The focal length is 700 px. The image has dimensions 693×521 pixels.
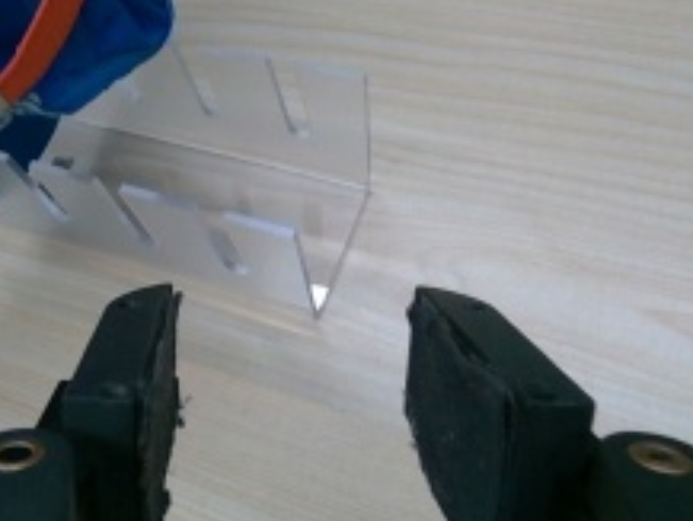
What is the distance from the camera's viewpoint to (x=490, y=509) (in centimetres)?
7.7

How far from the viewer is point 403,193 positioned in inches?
11.75

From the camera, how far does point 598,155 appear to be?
0.988 feet

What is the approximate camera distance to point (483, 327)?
0.092 meters

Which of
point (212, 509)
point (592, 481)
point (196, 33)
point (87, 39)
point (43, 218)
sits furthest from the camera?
point (196, 33)

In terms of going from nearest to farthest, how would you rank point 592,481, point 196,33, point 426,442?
point 592,481
point 426,442
point 196,33

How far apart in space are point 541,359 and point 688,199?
235mm

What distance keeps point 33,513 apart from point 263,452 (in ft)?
0.655

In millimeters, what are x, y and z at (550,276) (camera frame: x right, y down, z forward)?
(75, 6, 277)

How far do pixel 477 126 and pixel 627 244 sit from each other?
77mm

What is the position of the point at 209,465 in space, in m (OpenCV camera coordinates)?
(-0.051, 0.076, 0.249)

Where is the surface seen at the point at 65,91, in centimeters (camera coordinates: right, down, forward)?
(-8.6, -5.2, 20.4)

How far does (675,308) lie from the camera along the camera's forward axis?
10.61 inches

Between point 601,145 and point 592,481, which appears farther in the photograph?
point 601,145

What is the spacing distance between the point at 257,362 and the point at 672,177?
0.177 metres

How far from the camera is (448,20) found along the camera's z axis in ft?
1.117

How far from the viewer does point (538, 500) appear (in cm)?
7.5

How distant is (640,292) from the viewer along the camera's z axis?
273 millimetres

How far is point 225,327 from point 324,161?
0.081m

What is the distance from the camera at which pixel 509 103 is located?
0.316m

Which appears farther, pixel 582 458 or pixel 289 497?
pixel 289 497

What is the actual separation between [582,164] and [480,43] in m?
0.077

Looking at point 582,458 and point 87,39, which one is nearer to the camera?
point 582,458
